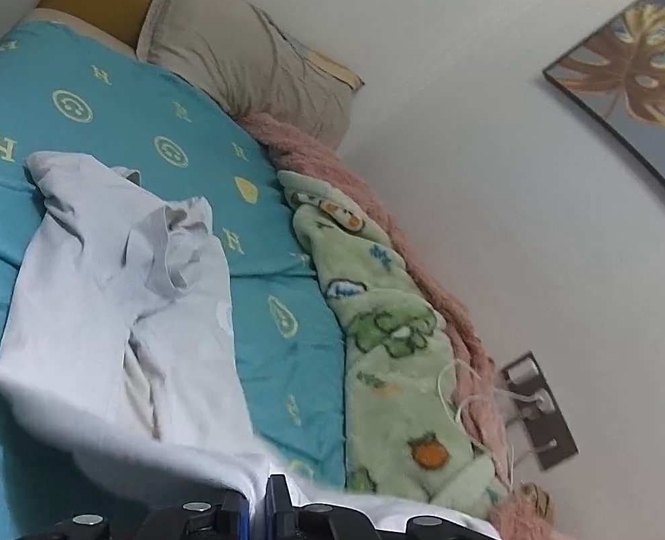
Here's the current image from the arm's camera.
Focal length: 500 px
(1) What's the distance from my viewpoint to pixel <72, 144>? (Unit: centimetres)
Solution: 61.9
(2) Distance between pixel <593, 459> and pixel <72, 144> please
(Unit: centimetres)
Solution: 108.1
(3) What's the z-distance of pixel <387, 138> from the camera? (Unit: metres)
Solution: 1.687
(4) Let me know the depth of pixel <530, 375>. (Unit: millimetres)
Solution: 1037
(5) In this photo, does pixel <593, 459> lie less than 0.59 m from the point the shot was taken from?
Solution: No
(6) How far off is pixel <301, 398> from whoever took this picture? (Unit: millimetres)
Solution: 704
